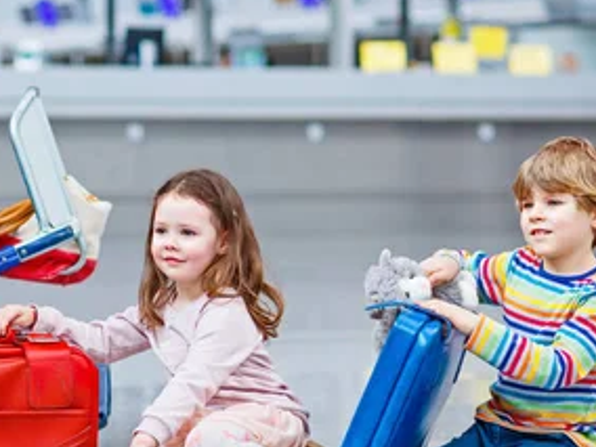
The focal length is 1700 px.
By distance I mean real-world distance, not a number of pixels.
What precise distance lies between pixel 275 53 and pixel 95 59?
130cm

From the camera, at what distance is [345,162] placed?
12.0 meters

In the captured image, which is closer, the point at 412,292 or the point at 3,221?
the point at 412,292

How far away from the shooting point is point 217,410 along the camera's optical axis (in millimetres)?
3176

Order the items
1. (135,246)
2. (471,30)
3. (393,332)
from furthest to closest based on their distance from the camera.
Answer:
1. (471,30)
2. (135,246)
3. (393,332)

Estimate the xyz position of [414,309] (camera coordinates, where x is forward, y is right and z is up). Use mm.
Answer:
(3013, 204, -152)

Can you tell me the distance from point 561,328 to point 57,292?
16.0ft

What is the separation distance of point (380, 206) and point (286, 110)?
1080mm

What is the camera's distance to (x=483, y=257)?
3.32 metres

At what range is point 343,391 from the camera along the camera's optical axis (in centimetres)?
484

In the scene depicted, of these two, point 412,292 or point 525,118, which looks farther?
point 525,118

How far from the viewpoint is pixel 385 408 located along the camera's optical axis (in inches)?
118

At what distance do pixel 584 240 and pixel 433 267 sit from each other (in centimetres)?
28

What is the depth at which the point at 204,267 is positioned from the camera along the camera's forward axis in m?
3.20

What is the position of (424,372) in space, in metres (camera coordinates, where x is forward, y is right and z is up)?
(2.97, 0.22, -0.26)

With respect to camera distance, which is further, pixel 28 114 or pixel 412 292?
pixel 28 114

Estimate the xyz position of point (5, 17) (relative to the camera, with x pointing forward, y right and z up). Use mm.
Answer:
(12130, -2098, 1478)

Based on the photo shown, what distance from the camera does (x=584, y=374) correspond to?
119 inches

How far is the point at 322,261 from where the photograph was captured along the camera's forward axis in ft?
32.0

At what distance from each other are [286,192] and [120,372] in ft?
21.2

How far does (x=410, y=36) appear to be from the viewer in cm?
1281

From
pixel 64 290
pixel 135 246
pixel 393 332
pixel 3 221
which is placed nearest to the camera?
pixel 393 332

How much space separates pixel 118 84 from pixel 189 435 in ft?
27.1
